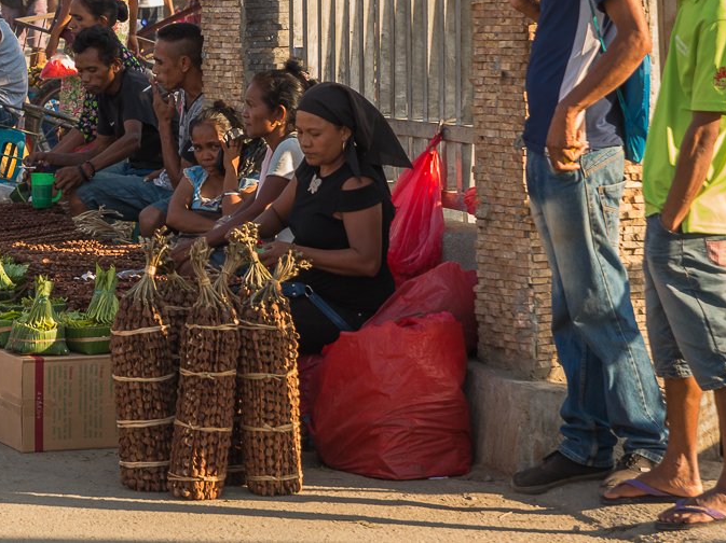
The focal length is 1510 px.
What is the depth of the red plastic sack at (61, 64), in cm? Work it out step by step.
Edge pixels: (40, 72), (77, 72)
Actual size ≈ 26.0 cm
Apparent size = 77 - 40 = 37 px
Depth = focal length × actual size / apparent size = 1510 × 26.0 / 37 = 1061.1 cm
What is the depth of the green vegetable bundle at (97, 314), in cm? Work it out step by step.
Edge pixels: (99, 266), (82, 354)
Actual size ≈ 34.7 cm
Apparent size = √((99 - 82)² + (354 - 266)²) = 90 px
Depth = focal length × actual size / apparent size = 1510 × 34.7 / 90 = 582.2 cm
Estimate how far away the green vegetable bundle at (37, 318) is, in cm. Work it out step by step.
Edge pixels: (39, 276), (39, 355)
Actual size ≈ 29.9 cm
Apparent size = 355 - 276 = 79 px
Depth = focal length × actual size / apparent size = 1510 × 29.9 / 79 = 571.5 cm
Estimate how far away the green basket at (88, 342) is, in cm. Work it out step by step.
Edge pixels: (65, 340), (111, 340)
Actual size ≈ 17.3 cm
Apparent size = 111 - 65 = 46 px
Depth = focal length × actual size / apparent size = 1510 × 17.3 / 46 = 567.9 cm
